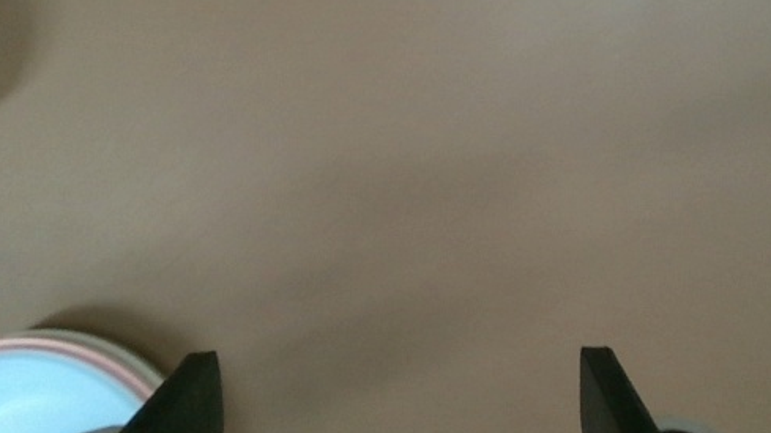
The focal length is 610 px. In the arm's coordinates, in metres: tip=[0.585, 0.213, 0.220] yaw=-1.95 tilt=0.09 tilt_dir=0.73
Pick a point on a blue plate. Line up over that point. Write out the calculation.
Blue plate: pixel (8, 408)
Going straight down, the gripper lands at: (451, 207)
Offset right in the image ≈ -0.275 m
Offset up in the image ≈ -0.120 m
Image right, in the arm's axes = (cos(yaw), sin(yaw)) = (cos(-1.95), sin(-1.95)) = (-0.370, -0.929)
Image up, in the arm's axes = (-sin(yaw), cos(yaw)) = (0.929, -0.370)
Move = offset right × image right + offset up × image up = -0.275 × (-0.370, -0.929) + (-0.120) × (0.929, -0.370) = (-0.010, 0.300) m
Target = tip + move = (0.585, 0.213) + (-0.010, 0.300) = (0.575, 0.513) m
Distance to move = √((-0.010)² + 0.300²) = 0.300 m
Lined up before moving (within 0.02 m)? 0.300 ≥ 0.02, so no
